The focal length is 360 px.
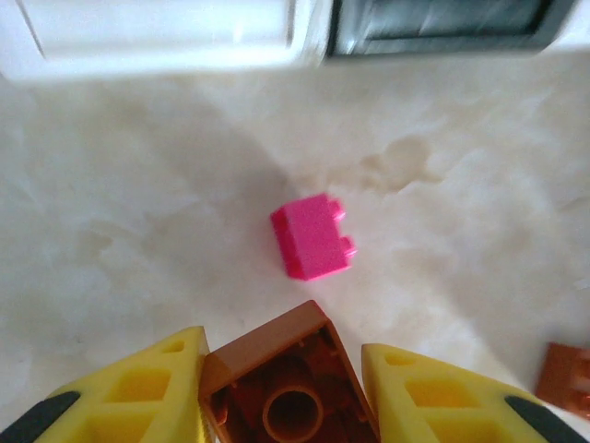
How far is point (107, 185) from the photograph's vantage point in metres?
0.156

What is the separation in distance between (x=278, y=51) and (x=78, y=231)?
11.1cm

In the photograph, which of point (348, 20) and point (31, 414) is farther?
point (348, 20)

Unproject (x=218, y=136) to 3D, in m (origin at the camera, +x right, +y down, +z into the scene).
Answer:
(-0.033, -0.041, 0.169)

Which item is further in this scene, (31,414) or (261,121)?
(261,121)

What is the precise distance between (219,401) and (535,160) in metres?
0.217

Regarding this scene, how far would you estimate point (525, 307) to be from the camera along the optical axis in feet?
0.639

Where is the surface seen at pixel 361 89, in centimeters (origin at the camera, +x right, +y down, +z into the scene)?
(3.8, -7.0, 18.8)

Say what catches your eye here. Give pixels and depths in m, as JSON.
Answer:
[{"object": "orange-brown brick", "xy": [277, 398], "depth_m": 0.083}, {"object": "magenta brick", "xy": [312, 236], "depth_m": 0.141}]

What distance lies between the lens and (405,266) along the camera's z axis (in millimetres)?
182

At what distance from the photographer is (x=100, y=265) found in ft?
0.498

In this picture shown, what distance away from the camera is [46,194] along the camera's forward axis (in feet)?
0.493

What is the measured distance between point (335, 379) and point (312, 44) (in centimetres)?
12.5

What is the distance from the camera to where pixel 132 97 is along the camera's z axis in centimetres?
16.2

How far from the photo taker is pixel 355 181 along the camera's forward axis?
18.1cm

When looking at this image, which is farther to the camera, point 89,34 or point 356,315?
point 356,315

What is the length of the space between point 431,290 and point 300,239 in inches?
3.39

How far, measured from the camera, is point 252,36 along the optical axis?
0.139 m
